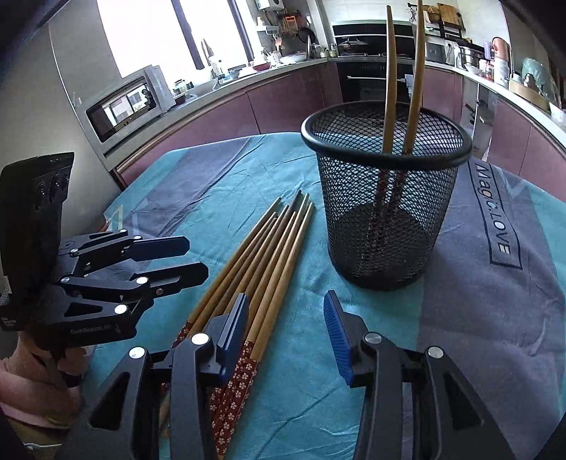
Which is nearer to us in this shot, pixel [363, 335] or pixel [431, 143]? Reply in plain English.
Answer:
Out of pixel [363, 335] and pixel [431, 143], closest to the camera is pixel [363, 335].
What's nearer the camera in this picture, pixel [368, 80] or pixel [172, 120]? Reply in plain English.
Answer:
Between pixel [368, 80] and pixel [172, 120], the one closer to the camera is pixel [172, 120].
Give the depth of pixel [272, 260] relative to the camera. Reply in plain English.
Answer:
Seen from the camera, pixel [272, 260] lies at a depth of 16.5 cm.
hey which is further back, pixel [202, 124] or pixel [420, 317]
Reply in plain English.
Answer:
Of pixel [202, 124] and pixel [420, 317], the one with the larger depth is pixel [202, 124].
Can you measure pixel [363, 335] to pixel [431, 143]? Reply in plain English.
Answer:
The estimated distance from pixel [431, 143] to pixel [363, 335] is 11.6 cm.
